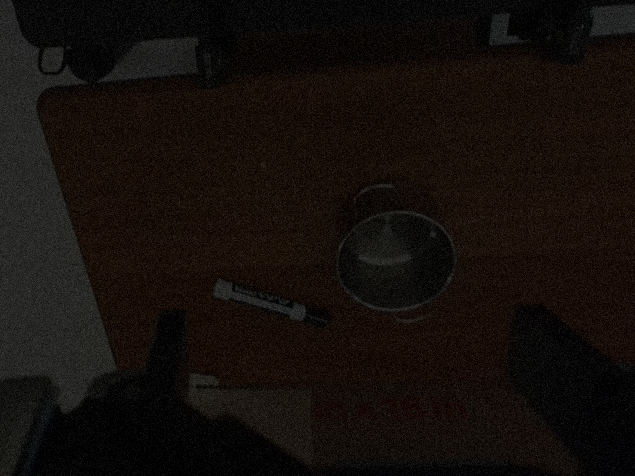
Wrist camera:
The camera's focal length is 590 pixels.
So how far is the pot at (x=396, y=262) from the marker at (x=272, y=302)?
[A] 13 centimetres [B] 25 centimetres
A
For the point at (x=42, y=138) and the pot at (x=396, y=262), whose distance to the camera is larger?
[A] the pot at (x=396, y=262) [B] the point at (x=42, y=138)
B
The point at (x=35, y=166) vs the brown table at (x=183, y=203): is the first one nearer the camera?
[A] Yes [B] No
B
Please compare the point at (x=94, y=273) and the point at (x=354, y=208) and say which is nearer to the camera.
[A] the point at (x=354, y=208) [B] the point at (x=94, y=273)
A
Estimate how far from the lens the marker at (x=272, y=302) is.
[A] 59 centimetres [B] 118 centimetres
A
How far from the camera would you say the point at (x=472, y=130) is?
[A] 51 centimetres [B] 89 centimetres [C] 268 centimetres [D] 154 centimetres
A
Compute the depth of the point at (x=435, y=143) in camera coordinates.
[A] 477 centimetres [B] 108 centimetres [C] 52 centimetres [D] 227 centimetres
C
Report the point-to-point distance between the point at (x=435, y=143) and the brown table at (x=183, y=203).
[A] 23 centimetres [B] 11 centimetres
A
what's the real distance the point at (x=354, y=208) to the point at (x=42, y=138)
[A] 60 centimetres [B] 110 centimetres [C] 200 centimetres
B
